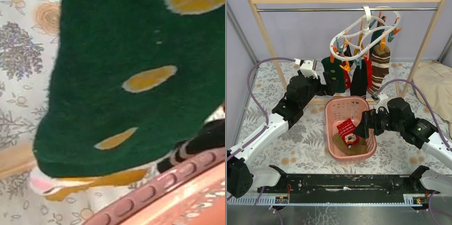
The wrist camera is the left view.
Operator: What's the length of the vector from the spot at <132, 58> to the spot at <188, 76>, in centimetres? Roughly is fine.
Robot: 3
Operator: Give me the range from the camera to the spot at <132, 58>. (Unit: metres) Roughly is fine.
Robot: 0.14
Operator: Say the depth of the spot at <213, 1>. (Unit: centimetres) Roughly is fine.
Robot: 12
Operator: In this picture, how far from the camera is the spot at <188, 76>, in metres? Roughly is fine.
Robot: 0.16
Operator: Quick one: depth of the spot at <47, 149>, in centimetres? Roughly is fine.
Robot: 20
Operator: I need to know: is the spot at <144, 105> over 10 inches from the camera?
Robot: no
